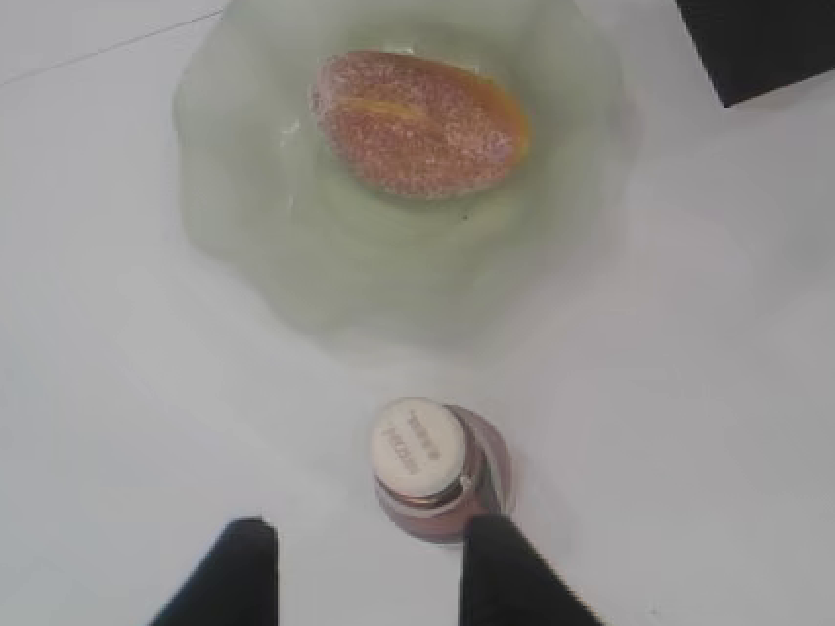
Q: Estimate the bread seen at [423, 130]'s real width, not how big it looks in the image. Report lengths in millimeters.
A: About 64 mm
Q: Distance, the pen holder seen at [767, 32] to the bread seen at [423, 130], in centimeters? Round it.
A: About 15 cm
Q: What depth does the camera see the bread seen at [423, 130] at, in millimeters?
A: About 452 mm
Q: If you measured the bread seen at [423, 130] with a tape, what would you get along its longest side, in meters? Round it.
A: About 0.11 m
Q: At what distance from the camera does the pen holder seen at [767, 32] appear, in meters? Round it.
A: About 0.42 m
